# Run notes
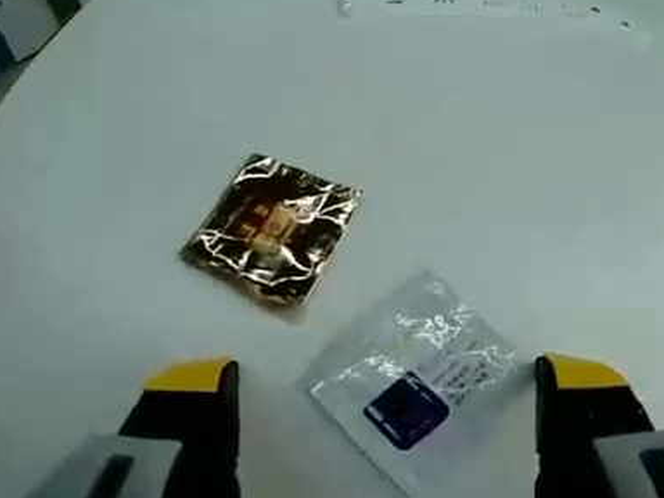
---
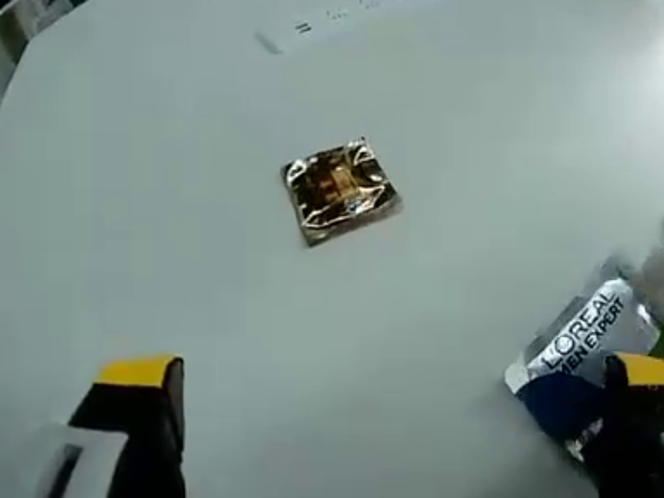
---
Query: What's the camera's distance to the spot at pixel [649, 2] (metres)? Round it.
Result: 0.33
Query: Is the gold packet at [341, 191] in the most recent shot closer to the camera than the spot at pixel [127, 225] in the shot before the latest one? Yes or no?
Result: No
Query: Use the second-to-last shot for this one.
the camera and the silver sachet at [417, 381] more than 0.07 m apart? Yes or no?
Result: Yes
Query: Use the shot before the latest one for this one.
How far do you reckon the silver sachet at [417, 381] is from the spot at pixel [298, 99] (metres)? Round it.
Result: 0.16
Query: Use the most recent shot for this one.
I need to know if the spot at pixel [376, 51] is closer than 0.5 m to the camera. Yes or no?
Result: Yes
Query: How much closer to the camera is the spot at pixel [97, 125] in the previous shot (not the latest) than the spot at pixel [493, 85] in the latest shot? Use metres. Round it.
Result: 0.04
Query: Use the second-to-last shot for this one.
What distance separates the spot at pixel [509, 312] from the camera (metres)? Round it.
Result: 0.13
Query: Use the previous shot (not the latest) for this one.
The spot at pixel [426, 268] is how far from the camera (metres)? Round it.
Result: 0.14
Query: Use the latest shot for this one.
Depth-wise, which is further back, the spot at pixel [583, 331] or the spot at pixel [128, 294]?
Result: spot at pixel [128, 294]
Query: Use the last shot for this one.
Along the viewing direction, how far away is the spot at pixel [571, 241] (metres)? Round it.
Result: 0.20
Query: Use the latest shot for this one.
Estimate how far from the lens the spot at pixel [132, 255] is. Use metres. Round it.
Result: 0.23
